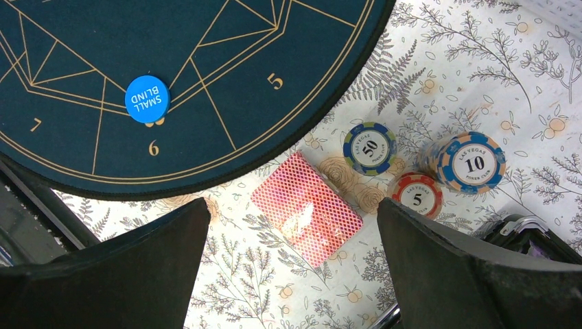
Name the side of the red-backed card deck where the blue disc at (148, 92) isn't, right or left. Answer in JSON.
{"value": "right"}
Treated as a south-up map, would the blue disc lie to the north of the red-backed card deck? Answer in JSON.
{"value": "no"}
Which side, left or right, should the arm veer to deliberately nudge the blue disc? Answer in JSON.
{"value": "left"}
